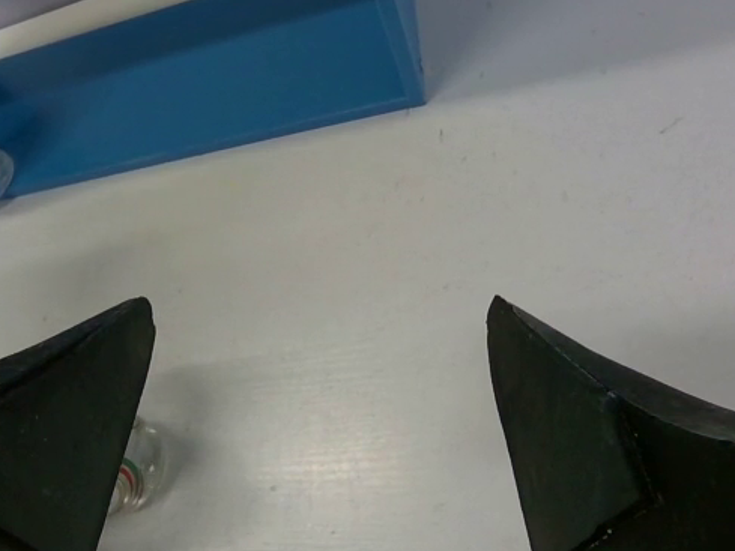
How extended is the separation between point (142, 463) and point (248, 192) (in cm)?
20.8

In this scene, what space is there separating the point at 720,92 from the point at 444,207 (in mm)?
190

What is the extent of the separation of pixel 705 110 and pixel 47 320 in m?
0.498

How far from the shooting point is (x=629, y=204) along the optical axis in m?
0.367

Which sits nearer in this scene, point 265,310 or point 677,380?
point 677,380

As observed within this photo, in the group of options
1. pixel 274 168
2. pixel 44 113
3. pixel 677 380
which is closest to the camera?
pixel 677 380

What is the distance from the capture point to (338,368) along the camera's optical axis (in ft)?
1.230

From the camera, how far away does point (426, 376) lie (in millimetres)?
358

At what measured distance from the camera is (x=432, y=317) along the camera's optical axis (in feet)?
1.221

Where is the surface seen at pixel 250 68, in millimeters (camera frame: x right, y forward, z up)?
(-103, 504, 181)

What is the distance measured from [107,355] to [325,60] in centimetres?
41.1

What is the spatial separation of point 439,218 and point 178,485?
0.240 meters

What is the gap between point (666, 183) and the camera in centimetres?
36.6

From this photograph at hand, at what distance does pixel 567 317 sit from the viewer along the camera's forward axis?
0.349m

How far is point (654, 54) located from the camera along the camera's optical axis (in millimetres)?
406

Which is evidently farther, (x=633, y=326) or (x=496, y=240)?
(x=496, y=240)

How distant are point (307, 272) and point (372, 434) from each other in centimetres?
12.0

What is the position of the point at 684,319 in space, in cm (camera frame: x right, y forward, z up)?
(17.3, 33.1, -2.3)

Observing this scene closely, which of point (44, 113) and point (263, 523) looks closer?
point (263, 523)

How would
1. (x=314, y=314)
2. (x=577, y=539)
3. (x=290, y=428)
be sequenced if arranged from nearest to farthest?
(x=577, y=539), (x=290, y=428), (x=314, y=314)

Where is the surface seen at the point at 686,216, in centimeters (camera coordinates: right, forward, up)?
(18.7, 35.4, 3.5)

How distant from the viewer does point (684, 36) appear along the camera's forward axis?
0.406 metres

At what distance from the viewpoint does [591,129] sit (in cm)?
39.5
